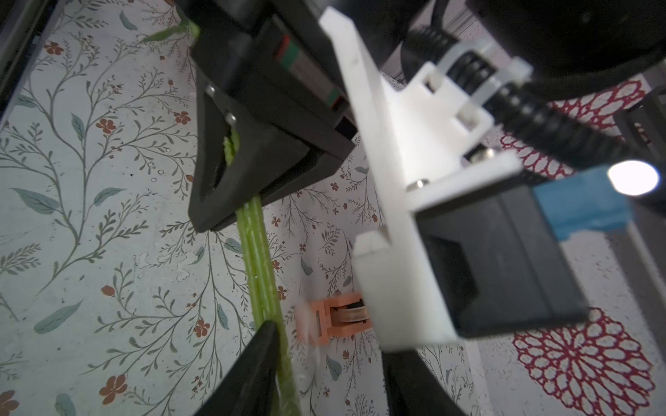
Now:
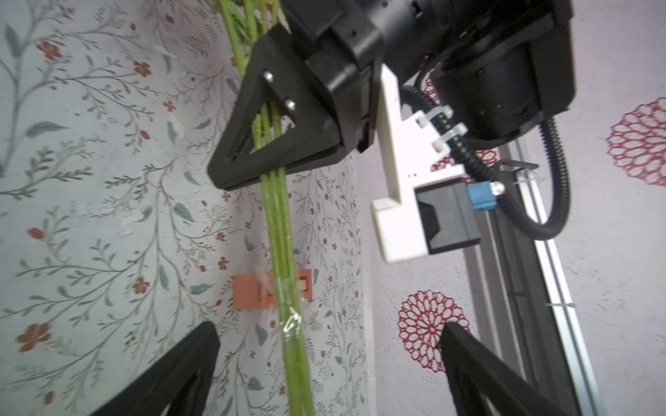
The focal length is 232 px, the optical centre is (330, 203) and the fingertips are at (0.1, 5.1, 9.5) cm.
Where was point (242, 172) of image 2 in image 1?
[214, 212]
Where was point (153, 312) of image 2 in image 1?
[216, 354]
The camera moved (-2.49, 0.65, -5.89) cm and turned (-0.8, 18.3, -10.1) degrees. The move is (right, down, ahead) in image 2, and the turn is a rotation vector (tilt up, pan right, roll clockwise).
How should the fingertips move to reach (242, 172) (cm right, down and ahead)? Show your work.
Same point in image 1: (214, 212)
Lens distortion: small
Corrected for the turn = (214, 212) rotated by (0.8, -18.3, 10.1) degrees = (100, 177)
Parallax in x = 100 - 242 = -142 px
Pixels from centre = 100 - 330 = -230 px
Depth = (focal length * move right - pixels from centre * move ahead) / parallax = (232 * (-2.49) - (-230) * (-5.89)) / (-142) = (-577.68 - 1354.7) / (-142) = -1932.38 / (-142) = 13.6 cm
Right of the camera = (x - centre x) * depth / focal length = (242 - 330) * 13.6 / 232 = -5.2 cm
Down from the camera = (y - centre y) * depth / focal length = (172 - 203) * 13.6 / 232 = -1.8 cm
Offset = (right, down, depth) - fingertips = (-5.2, -1.8, 13.6) - (0.1, 5.1, 9.5) = (-5.3, -6.9, 4.1) cm
Between the fingers? no
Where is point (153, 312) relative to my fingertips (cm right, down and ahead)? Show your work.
Same point in image 1: (216, 354)
Lens distortion: small
Corrected for the turn = (216, 354) rotated by (0.8, -18.3, 10.1) degrees = (69, 355)
Parallax in x = 69 - 153 = -84 px
Pixels from centre = 69 - 330 = -261 px
Depth = (focal length * move right - pixels from centre * move ahead) / parallax = (232 * (-2.49) - (-261) * (-5.89)) / (-84) = (-577.68 - 1537.29) / (-84) = -2114.97 / (-84) = 25.2 cm
Right of the camera ~ -19.3 cm
Down from the camera ~ 11.1 cm
Offset = (right, down, depth) - fingertips = (-19.3, 11.1, 25.2) - (0.1, 5.1, 9.5) = (-19.4, 6.0, 15.7) cm
Between the fingers? no
